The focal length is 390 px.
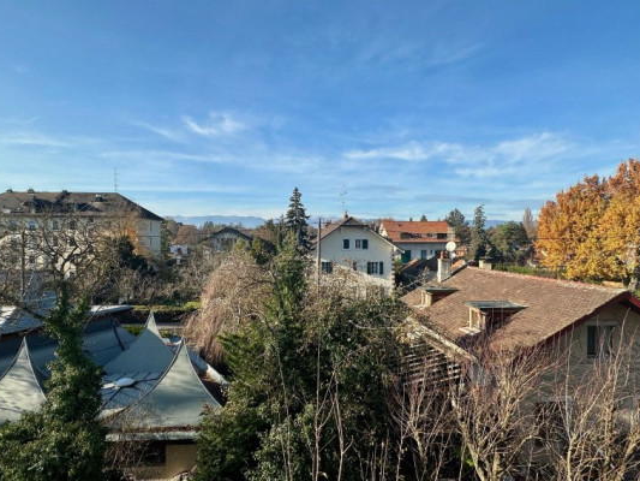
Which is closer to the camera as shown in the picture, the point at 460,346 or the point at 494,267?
the point at 460,346

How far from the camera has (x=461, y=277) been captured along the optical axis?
18912mm

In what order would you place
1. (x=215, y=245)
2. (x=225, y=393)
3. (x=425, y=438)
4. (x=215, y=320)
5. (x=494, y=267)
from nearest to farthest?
(x=425, y=438)
(x=225, y=393)
(x=215, y=320)
(x=494, y=267)
(x=215, y=245)

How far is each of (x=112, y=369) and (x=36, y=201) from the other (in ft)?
138

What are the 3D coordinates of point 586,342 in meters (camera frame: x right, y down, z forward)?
(7.46, 2.86, 11.23)

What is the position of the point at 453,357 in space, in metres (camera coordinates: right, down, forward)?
(3.91, 3.47, 11.59)

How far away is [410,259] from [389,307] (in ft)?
172

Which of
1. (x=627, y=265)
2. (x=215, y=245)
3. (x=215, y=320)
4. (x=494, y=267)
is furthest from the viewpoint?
(x=215, y=245)

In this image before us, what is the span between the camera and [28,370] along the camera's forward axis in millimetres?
10620

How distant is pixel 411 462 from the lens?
9.89 metres

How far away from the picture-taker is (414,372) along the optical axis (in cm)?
1032

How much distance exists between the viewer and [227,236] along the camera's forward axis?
54.9 meters

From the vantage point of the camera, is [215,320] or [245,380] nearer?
[245,380]

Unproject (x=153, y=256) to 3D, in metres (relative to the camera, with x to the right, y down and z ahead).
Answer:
(-18.23, 1.79, 41.04)

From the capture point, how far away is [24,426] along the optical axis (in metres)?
7.80

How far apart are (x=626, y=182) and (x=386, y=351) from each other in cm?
4238

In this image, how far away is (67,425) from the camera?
7.57m

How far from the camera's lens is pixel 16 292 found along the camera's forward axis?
22349 millimetres

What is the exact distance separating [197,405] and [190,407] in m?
0.20

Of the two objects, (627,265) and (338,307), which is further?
(627,265)

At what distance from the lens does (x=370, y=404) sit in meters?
8.80

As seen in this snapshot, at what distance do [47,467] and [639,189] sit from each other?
47.3 m

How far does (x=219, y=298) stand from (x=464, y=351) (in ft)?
31.8
